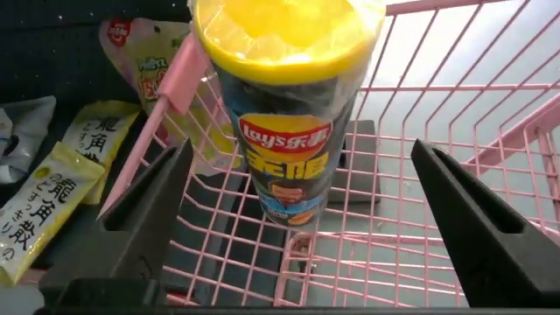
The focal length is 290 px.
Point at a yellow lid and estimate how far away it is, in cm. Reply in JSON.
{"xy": [281, 42], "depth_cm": 9.4}
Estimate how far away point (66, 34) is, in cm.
40.7
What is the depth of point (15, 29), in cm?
42.7
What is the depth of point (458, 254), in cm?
8.9
